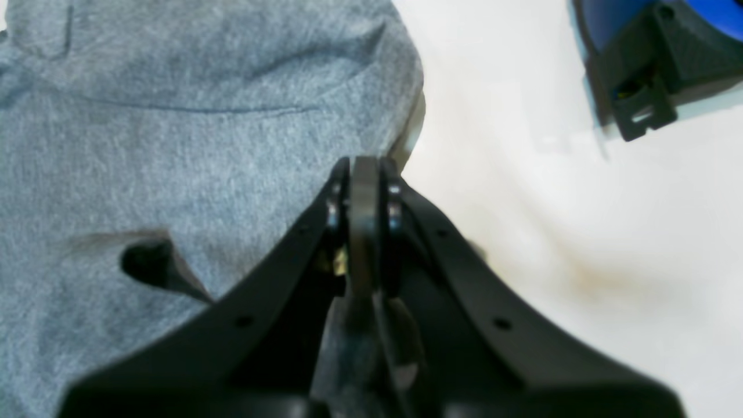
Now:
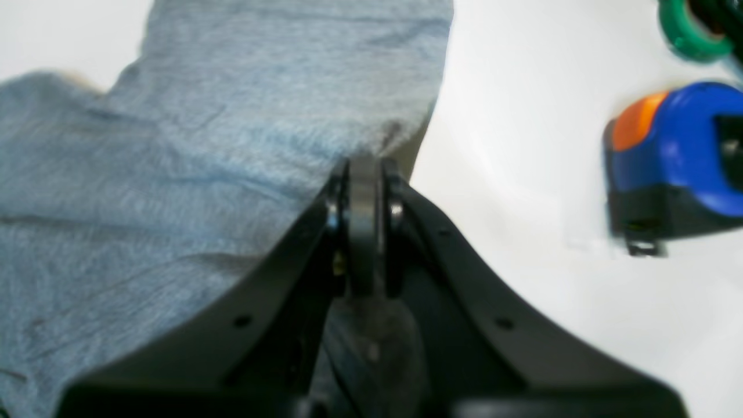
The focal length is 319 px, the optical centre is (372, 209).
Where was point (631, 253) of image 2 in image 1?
[626, 138]
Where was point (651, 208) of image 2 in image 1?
[642, 51]
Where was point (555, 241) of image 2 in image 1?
[516, 144]
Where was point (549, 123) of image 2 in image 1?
out of view
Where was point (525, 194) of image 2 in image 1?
[464, 84]
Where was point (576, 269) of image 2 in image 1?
[551, 178]
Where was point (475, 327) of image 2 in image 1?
on the gripper
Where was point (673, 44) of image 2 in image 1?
out of view
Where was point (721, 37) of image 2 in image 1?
out of view
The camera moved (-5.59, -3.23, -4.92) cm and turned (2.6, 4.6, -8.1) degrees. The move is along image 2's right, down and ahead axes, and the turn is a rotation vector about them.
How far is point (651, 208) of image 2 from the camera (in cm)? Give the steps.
Same point in image 1: (642, 51)
Lens distortion: small
Without the rotation = (642, 51) rotated by (-2.6, -4.6, 8.1) degrees = (613, 112)
Disparity in y = 112 - 208 = -96 px
Pixels from centre = 112 - 209 = -97 px
Depth = (focal length * move down - pixels from centre * move ahead) / disparity = (319 * (-3.23) - (-97) * (-4.92)) / (-96) = (-1030.37 - 477.24) / (-96) = -1507.61 / (-96) = 15.7 cm
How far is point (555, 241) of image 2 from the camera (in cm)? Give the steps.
Same point in image 1: (516, 144)
Lens distortion: small
Without the rotation = (516, 144) rotated by (-2.6, -4.6, 8.1) degrees = (492, 179)
Disparity in x = 492 - 555 = -63 px
Pixels from centre = 492 - 372 = 120 px
Depth = (focal length * move right - pixels from centre * move ahead) / disparity = (319 * (-5.59) - 120 * (-4.92)) / (-63) = (-1783.21 - (-590.4)) / (-63) = -1192.81 / (-63) = 18.9 cm
